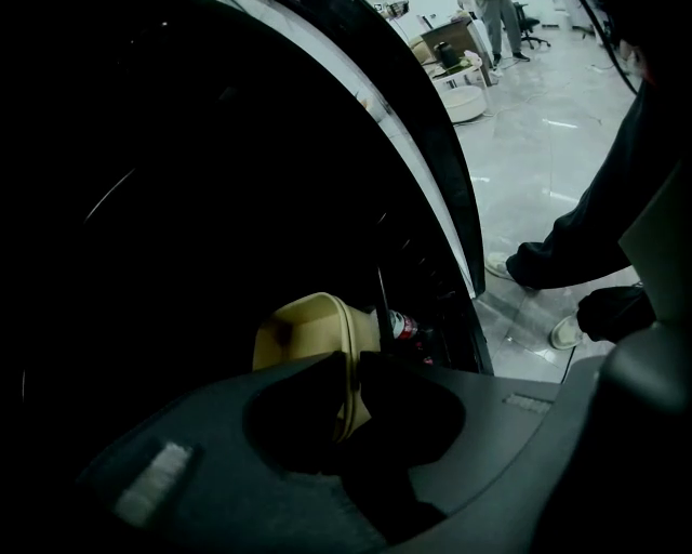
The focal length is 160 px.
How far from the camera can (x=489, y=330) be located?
1.694 feet

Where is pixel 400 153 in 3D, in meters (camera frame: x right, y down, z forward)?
(0.054, -0.122, 0.138)

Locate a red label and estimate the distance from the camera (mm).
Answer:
[402,324], 325 mm

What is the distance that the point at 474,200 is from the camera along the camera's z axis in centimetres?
20.5

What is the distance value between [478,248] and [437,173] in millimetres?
248

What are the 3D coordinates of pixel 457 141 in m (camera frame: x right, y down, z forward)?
(0.123, -0.148, 0.131)

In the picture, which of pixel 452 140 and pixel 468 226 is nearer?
pixel 452 140

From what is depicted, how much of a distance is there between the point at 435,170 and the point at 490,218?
784 mm

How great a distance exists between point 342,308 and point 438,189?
19.4 cm

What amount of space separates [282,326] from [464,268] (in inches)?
16.86

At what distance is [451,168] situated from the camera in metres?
0.16

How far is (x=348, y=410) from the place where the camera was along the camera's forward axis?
0.306ft

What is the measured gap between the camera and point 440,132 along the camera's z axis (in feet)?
0.41

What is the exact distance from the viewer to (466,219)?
0.767 feet

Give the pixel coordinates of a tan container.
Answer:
(303, 331)

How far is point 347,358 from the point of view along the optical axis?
0.10 m

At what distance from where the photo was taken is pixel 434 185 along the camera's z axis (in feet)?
0.58
